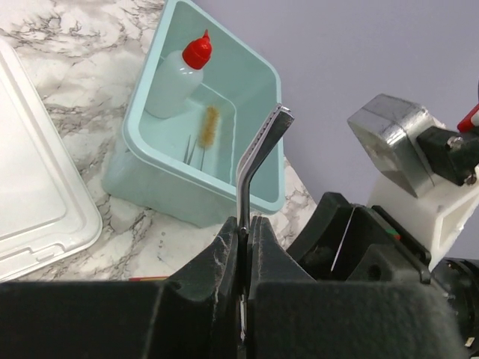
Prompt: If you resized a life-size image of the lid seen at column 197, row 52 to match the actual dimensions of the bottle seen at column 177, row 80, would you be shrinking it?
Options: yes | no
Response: no

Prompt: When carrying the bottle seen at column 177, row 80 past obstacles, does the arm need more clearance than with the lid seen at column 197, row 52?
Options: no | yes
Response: yes

